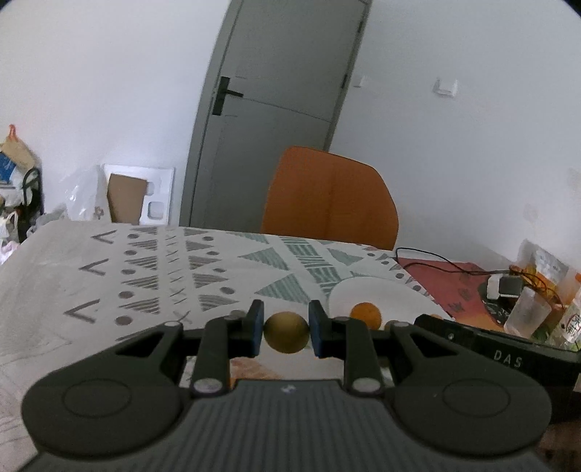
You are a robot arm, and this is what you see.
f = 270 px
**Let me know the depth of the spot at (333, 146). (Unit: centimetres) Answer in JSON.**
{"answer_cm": 169.4}

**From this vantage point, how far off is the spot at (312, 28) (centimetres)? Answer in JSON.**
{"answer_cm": 129.0}

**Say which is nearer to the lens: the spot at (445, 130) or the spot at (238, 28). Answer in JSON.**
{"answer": "spot at (445, 130)"}

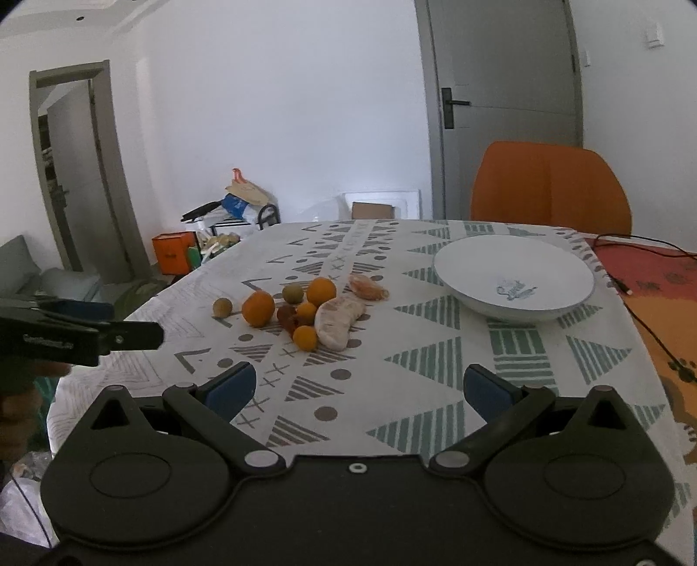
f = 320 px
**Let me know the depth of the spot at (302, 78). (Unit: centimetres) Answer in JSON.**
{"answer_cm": 162.4}

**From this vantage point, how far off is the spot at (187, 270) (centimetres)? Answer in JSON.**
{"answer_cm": 234.8}

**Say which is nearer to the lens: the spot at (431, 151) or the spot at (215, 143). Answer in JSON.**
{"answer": "spot at (431, 151)"}

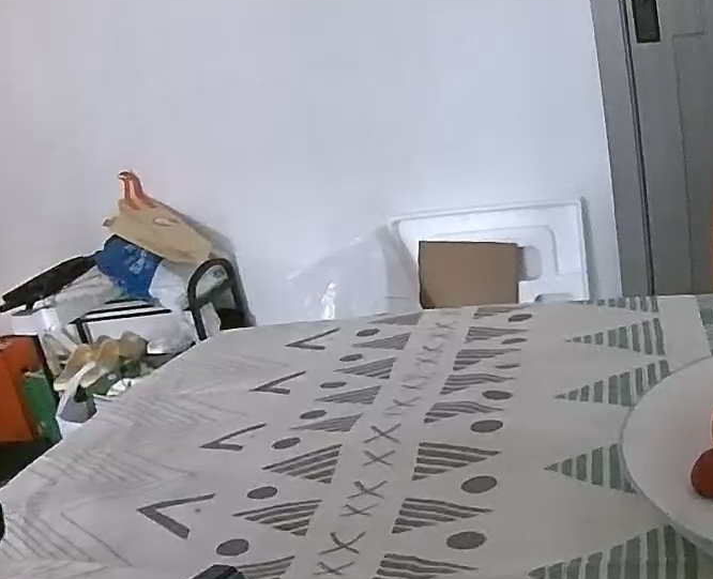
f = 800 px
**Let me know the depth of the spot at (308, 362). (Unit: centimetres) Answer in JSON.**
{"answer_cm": 62.8}

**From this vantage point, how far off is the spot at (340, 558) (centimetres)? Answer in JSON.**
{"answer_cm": 37.5}

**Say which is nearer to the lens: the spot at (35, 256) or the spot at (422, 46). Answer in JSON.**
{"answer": "spot at (422, 46)"}

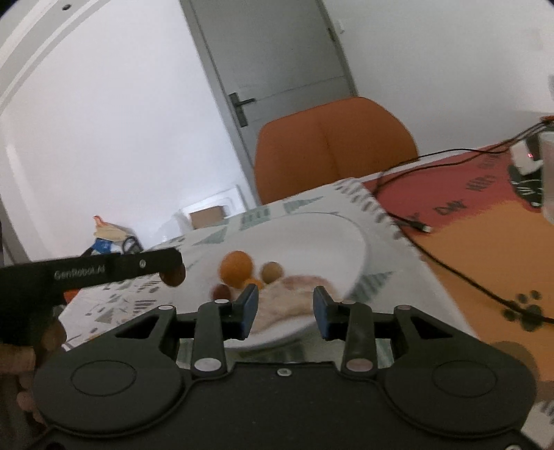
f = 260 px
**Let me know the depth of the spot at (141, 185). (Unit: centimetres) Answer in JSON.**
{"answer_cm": 165.7}

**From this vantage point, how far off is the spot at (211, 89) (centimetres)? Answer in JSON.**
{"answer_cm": 143.5}

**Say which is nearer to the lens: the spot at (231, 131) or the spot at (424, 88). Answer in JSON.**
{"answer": "spot at (424, 88)"}

